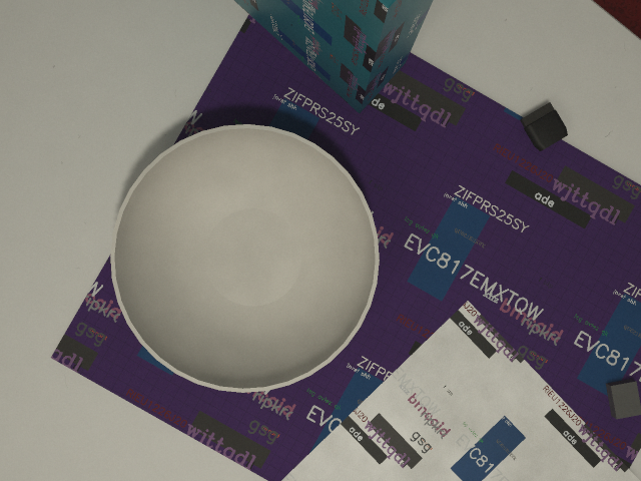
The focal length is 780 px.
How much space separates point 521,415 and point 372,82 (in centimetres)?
30.1

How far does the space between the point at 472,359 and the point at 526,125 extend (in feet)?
0.645

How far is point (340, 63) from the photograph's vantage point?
537 mm

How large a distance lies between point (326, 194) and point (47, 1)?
28.1cm

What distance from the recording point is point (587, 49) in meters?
0.645

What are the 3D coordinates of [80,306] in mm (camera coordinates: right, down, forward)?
(-195, 53, 641)

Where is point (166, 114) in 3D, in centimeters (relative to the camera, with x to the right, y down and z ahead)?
(-12.6, -10.3, 64.5)

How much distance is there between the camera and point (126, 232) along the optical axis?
0.590 metres

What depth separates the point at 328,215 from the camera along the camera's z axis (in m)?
0.624

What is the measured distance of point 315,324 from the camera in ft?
2.028

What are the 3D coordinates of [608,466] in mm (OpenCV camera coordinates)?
(238, 187, 638)

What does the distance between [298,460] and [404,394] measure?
0.334 ft

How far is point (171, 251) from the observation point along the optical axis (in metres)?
0.627

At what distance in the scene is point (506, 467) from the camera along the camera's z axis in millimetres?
638

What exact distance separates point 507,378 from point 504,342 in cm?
3.0

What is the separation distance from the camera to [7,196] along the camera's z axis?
0.645 meters

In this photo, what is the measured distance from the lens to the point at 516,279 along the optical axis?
640 millimetres
